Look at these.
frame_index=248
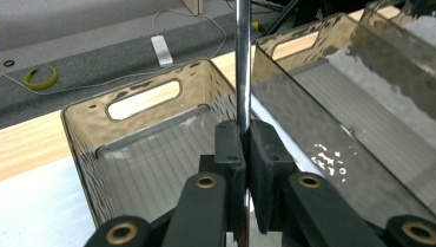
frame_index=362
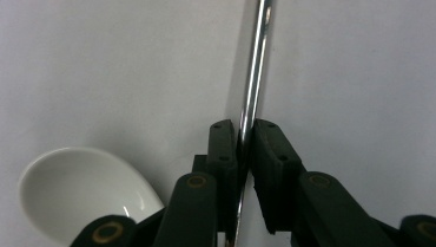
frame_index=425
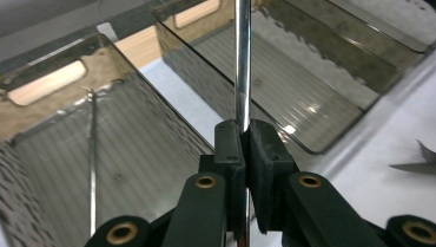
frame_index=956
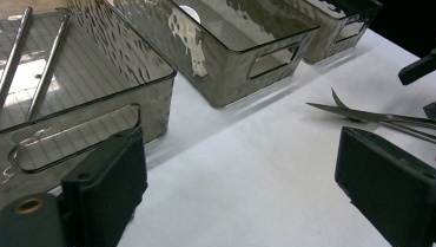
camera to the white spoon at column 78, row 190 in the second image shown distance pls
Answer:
105 mm.
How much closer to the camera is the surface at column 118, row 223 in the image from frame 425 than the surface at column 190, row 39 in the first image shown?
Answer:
1486 mm.
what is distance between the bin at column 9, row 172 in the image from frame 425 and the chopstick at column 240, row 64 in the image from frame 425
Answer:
270 mm.
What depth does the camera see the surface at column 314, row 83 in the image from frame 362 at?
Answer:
108 mm.
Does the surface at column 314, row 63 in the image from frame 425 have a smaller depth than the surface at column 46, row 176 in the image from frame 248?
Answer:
No.
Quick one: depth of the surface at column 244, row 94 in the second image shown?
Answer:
110 mm.
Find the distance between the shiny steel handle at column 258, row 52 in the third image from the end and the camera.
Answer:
108 mm.
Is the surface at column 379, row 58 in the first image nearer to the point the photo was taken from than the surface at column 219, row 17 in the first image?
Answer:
Yes.
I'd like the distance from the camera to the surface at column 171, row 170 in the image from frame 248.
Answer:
280 mm.
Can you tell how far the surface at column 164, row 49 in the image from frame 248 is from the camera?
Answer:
1472 mm.
